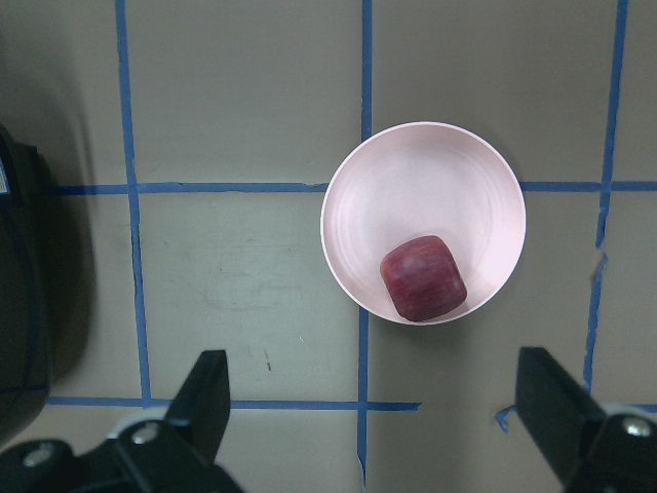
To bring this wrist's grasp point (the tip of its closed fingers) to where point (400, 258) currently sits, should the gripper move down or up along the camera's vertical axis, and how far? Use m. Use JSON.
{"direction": "up", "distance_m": 0.026}

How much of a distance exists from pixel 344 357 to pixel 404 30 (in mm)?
338

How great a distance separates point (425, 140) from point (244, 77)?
7.37 inches

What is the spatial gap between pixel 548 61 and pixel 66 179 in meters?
0.49

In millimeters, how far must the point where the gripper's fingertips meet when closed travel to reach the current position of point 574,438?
66

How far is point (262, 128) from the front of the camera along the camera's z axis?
480 millimetres

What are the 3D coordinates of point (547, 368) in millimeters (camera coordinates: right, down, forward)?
(56, 33, 127)

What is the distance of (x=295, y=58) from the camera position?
18.41 inches

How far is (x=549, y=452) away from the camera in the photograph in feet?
0.40

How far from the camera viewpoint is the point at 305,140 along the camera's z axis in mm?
481

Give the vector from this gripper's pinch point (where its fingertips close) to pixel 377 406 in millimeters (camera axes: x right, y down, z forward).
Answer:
(33, 138, 368)

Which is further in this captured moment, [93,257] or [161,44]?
[93,257]

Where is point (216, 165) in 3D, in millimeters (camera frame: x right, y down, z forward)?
(-123, -80, 487)

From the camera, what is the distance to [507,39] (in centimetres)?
45.9

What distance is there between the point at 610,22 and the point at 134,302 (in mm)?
552

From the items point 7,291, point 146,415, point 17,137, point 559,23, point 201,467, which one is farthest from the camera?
point 146,415

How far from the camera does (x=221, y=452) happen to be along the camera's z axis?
0.54 meters

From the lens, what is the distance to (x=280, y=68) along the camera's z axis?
18.48 inches

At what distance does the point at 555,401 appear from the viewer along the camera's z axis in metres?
0.12

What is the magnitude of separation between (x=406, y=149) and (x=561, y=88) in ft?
0.53

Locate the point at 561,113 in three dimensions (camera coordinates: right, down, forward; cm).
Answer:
(21.9, -12.8, 46.9)

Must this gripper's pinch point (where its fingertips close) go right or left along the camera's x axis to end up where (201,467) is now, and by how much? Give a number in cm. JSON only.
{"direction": "left", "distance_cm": 3.4}

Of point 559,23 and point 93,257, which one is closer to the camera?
point 559,23

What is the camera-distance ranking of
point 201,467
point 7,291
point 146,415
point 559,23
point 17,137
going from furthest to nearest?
point 146,415
point 17,137
point 559,23
point 7,291
point 201,467

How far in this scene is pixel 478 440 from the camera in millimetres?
532

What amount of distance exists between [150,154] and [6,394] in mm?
260

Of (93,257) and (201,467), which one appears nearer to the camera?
(201,467)
